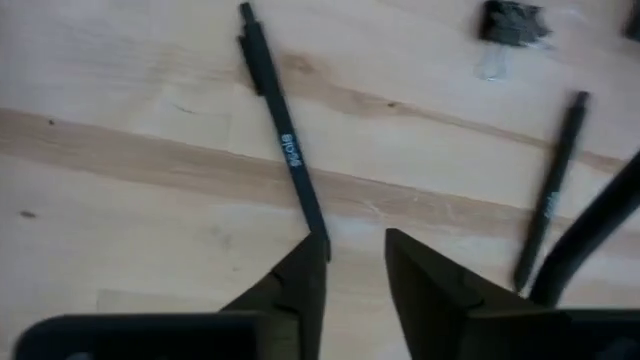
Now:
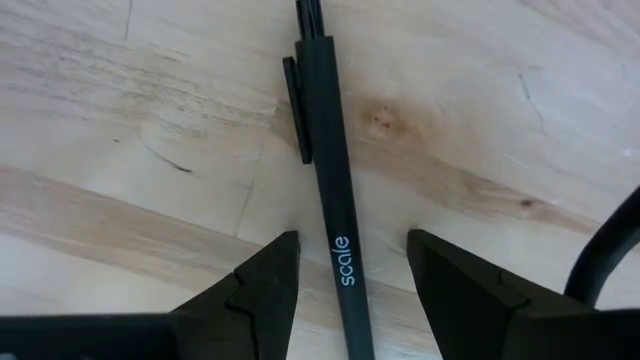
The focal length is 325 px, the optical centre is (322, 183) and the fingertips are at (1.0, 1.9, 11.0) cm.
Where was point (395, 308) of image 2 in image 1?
[330, 185]
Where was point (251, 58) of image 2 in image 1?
[219, 39]
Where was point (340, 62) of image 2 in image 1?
[268, 35]
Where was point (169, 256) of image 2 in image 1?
[187, 171]
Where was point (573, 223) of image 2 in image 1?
[423, 114]
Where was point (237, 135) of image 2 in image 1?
[217, 85]
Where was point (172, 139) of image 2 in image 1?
[180, 93]
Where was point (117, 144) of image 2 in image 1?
[148, 101]
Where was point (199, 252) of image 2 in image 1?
[205, 165]
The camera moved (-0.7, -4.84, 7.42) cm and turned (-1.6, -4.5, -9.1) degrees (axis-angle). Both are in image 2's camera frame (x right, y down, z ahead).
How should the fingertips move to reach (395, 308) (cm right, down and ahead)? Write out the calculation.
Match in image 1: (330, 185)
Lens distortion: small
With the camera's turn undone = (330, 185) rotated by (1.6, 4.5, 9.1) degrees = (356, 179)
Parallax in y = 179 - 308 = -129 px
Pixels from centre = 179 - 183 = -4 px
Depth = (focal length * move down - pixels from centre * move ahead) / parallax = (325 * (-4.84) - (-4) * 7.42) / (-129) = (-1573 - (-29.68)) / (-129) = -1543.32 / (-129) = 12.0 cm
Right of the camera = (x - centre x) * depth / focal length = (395 - 322) * 12.0 / 325 = 2.7 cm
Down from the camera = (y - centre y) * depth / focal length = (308 - 183) * 12.0 / 325 = 4.6 cm
From the fingertips = (right, down, depth) - fingertips = (2.7, 4.6, 12.0) - (1.0, 1.9, 11.0) = (1.7, 2.7, 1.0) cm
Would closing now pinch that exact spot? no
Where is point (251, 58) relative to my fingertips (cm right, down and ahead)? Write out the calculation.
Match in image 1: (219, 39)
Lens distortion: small
With the camera's turn undone = (219, 39) rotated by (1.6, 4.5, 9.1) degrees = (270, 18)
Parallax in y = 18 - 58 = -40 px
Pixels from centre = 18 - 183 = -165 px
Depth = (focal length * move down - pixels from centre * move ahead) / parallax = (325 * (-4.84) - (-165) * 7.42) / (-40) = (-1573 - (-1224.3)) / (-40) = -348.7 / (-40) = 8.7 cm
Right of the camera = (x - centre x) * depth / focal length = (251 - 322) * 8.7 / 325 = -1.9 cm
Down from the camera = (y - centre y) * depth / focal length = (58 - 183) * 8.7 / 325 = -3.3 cm
From the fingertips = (right, down, depth) - fingertips = (-1.9, -3.3, 8.7) - (1.0, 1.9, 11.0) = (-2.9, -5.2, -2.3) cm
Would closing now pinch that exact spot? no
